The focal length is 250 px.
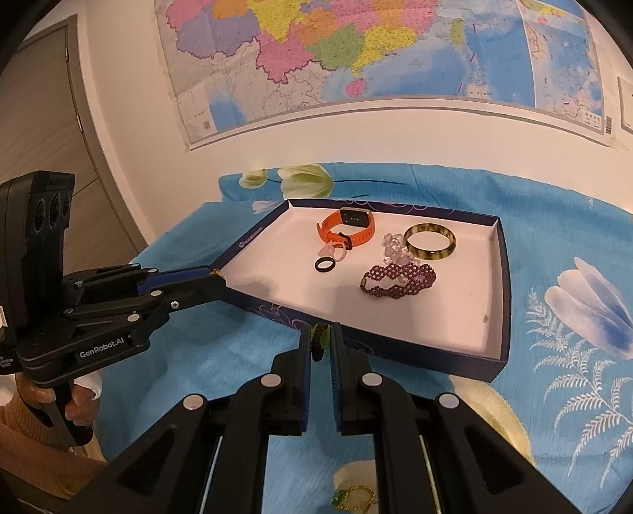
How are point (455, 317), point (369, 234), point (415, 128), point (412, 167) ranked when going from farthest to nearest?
point (412, 167) → point (415, 128) → point (369, 234) → point (455, 317)

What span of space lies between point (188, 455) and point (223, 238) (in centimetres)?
37.0

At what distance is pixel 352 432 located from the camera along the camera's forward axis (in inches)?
2.37

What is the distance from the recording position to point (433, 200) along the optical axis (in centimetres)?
34.5

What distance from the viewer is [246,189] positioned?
0.55 meters

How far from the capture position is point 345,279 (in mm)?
249

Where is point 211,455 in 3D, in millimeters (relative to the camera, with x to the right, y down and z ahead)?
(-31, 58, 51)

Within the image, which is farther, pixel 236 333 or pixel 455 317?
pixel 236 333

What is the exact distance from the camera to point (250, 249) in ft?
1.03

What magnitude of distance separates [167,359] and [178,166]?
67.7 cm

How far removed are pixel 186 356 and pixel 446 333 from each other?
0.783 feet

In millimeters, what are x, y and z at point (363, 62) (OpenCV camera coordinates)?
(70, -297, 289)

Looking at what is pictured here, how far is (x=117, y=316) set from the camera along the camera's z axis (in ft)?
0.31

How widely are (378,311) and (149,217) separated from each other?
1.28m

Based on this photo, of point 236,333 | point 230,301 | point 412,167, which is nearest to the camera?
point 236,333

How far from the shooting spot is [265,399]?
2.53 inches

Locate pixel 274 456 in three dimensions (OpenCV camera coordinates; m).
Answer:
(-0.029, 0.132, 0.125)

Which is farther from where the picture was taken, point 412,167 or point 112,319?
point 412,167

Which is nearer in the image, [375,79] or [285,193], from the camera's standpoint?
[375,79]

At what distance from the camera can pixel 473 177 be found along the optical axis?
11.92 inches

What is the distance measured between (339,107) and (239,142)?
0.846 feet

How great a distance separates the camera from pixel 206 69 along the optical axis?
0.41 metres
